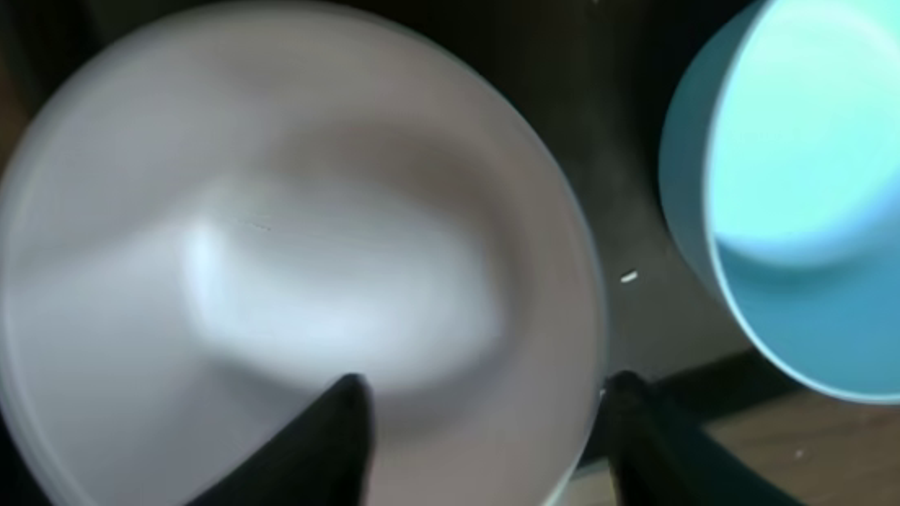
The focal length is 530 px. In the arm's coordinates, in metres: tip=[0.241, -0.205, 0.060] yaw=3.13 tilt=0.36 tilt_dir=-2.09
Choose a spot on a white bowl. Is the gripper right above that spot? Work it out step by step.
White bowl: pixel (284, 247)
Where the gripper would land: (439, 289)
Gap right in the image ≈ -0.046 m
Gap up in the image ≈ 0.013 m
Image right, in the arm's axes = (cos(yaw), sin(yaw)) = (cos(3.13), sin(3.13)) = (-1.000, 0.012)
Image up, in the arm's axes = (-sin(yaw), cos(yaw)) = (-0.012, -1.000)
Move = gap right * image right + gap up * image up = -0.046 * (-1.000, 0.012) + 0.013 * (-0.012, -1.000) = (0.046, -0.014) m
Goal = tip + move = (0.241, -0.205) + (0.046, -0.014) = (0.287, -0.219) m
Distance to move = sqrt(0.046^2 + (-0.014)^2) = 0.048 m
Lined up (within 0.02 m)? 0.048 >= 0.02, so no
